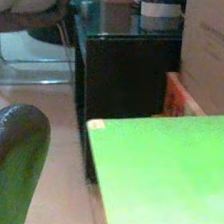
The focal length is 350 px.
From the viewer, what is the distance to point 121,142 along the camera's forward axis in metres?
0.514

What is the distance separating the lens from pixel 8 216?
0.256ft

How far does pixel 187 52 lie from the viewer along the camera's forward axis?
879mm

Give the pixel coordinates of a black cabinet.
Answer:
(127, 64)

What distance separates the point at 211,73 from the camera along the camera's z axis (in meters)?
0.761

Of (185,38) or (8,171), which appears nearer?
(8,171)

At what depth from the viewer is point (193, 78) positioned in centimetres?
85.5

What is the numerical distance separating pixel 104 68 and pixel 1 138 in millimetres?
898

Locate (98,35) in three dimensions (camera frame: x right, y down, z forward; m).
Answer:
(-0.035, -0.207, 0.932)

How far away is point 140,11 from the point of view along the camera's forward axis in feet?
3.825

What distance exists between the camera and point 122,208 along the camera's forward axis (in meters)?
0.393

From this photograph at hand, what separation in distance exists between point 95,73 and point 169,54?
0.719 feet

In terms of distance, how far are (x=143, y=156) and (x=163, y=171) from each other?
0.129 feet

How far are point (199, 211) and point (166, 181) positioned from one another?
0.199 ft

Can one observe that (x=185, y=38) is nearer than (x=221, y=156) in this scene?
No

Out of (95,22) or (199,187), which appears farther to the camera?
(95,22)

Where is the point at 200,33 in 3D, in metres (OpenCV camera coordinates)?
(0.209, -0.184, 0.801)

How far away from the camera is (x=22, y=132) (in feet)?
0.275
